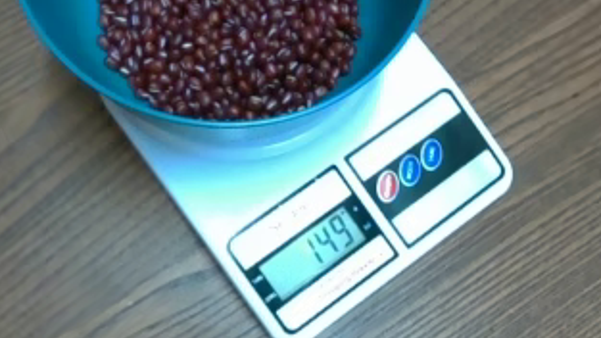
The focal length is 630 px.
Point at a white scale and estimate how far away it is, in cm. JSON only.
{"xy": [319, 204], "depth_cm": 30.5}
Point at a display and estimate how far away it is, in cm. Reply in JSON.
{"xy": [323, 244], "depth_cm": 30.5}
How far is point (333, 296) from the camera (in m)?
0.302
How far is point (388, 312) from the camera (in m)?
0.319
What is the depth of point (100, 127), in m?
0.325
